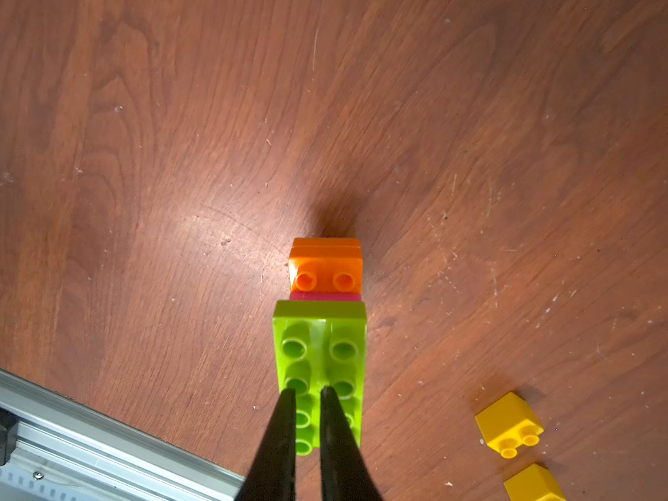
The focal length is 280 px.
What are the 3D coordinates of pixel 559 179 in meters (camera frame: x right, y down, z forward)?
(0.108, -0.032, 0.145)

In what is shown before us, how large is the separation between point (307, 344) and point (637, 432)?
262 mm

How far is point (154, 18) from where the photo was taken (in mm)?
119

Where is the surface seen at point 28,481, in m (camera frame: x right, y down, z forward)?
(-0.314, 0.222, 0.266)

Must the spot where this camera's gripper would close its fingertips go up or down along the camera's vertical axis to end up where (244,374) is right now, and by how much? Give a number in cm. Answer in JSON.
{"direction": "down", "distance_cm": 3.6}

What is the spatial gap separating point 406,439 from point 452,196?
7.09 inches

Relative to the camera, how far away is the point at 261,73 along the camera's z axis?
127mm

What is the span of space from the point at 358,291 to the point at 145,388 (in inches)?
8.01

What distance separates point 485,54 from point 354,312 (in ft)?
0.381

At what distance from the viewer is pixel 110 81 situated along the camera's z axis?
12.9 centimetres

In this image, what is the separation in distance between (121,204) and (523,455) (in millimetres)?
324

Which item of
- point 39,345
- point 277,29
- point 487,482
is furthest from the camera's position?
point 487,482

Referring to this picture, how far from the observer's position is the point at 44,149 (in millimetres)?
141

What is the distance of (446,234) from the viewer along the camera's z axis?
157mm

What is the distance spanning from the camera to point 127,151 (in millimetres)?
142

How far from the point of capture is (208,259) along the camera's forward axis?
16.6 cm

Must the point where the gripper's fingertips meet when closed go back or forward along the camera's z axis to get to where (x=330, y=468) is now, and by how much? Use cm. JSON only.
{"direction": "back", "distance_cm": 3.0}

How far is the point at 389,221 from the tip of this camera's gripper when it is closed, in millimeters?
94

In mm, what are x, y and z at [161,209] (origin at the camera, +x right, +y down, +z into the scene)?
(-100, -22, 154)

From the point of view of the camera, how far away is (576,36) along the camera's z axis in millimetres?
122

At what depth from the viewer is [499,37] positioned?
0.400 feet

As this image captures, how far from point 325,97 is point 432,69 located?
1.88 inches

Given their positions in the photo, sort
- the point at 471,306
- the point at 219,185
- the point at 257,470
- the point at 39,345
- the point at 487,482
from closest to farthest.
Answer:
the point at 257,470 < the point at 219,185 < the point at 471,306 < the point at 39,345 < the point at 487,482

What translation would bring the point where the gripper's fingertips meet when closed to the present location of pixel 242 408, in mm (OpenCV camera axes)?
(-66, 67, 123)

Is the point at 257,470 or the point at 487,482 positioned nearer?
the point at 257,470

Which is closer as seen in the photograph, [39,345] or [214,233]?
[214,233]

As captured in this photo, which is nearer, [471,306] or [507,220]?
[507,220]
